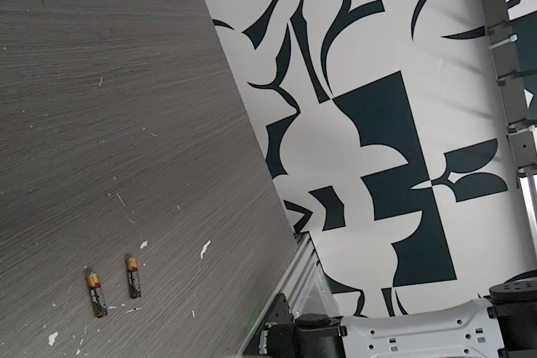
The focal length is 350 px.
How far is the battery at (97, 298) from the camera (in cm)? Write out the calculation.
True size ≈ 4.7 cm
Edges: (89, 269), (102, 316)
Apparent size = √((102 − 89)² + (316 − 269)²) = 49 px
Depth = focal length × true size ÷ apparent size = 350 × 4.7 ÷ 49 = 33.6 cm
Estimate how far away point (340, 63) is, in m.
0.679
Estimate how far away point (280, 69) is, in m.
0.727
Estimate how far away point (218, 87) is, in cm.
65.0
